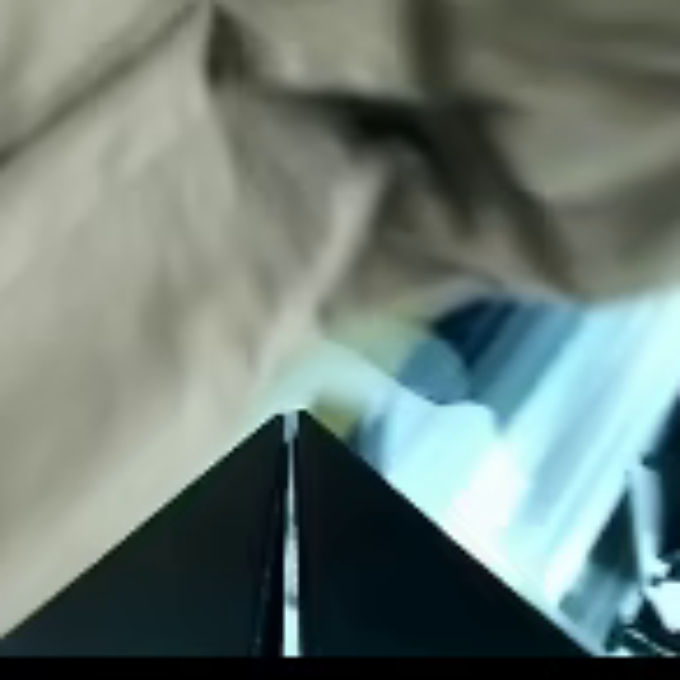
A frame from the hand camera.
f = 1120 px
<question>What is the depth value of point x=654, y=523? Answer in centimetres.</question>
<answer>Somewhere near 65 cm.</answer>
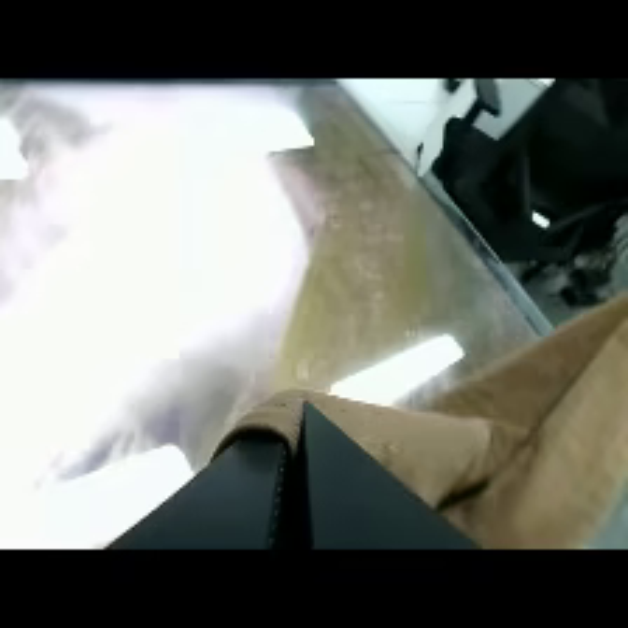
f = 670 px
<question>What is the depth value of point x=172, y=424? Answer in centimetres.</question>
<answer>Somewhere near 72 cm.</answer>
